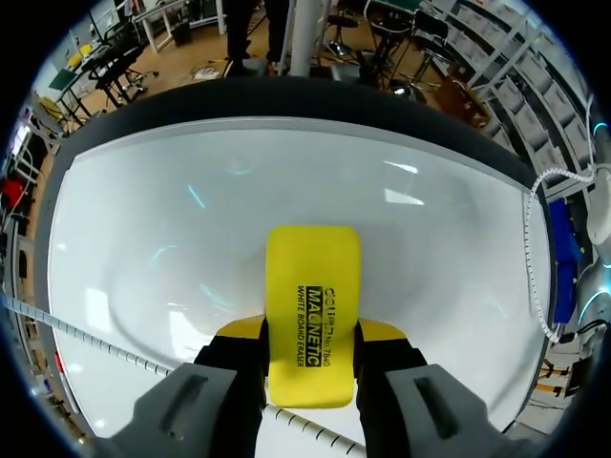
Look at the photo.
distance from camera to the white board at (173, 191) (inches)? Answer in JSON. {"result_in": 5.1}
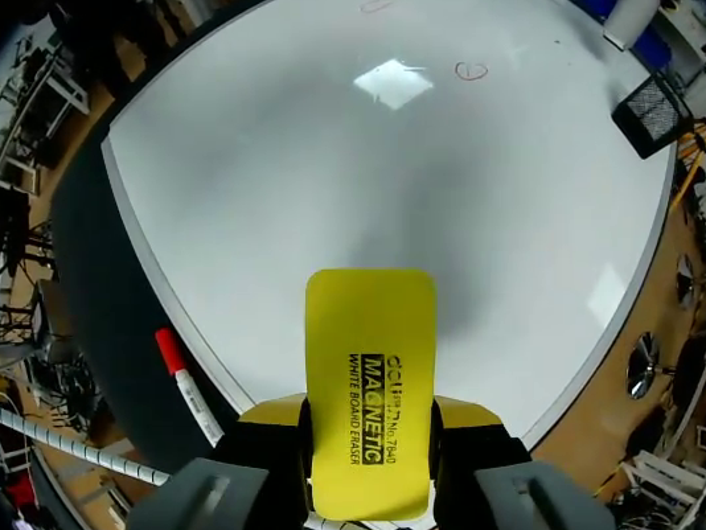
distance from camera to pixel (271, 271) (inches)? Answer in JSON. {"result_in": 7.4}
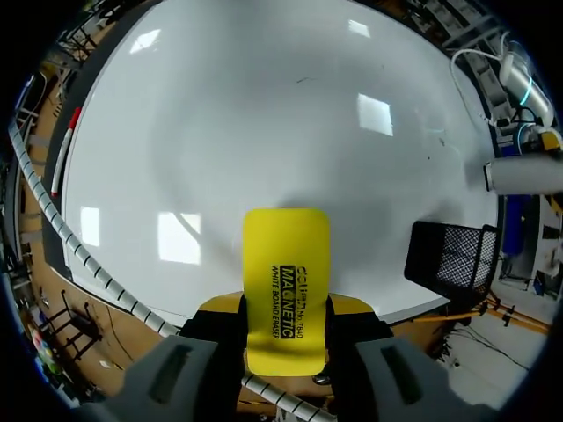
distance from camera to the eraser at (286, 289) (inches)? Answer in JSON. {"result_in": 3.4}
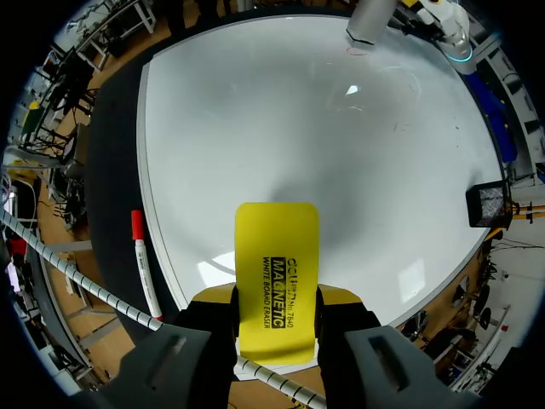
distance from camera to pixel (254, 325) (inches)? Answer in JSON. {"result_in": 3.4}
